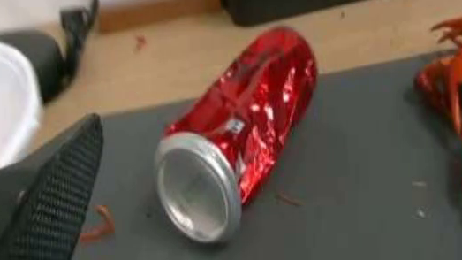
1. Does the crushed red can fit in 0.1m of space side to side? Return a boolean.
true
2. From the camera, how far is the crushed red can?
0.229m
